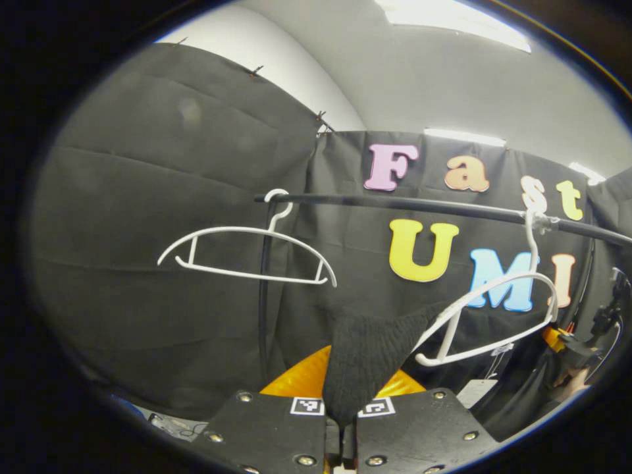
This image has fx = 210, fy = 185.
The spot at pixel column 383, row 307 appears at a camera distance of 89.0 cm.
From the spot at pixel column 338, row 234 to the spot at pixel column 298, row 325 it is 59.9 cm.
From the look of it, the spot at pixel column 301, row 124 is 122.1 cm from the camera.
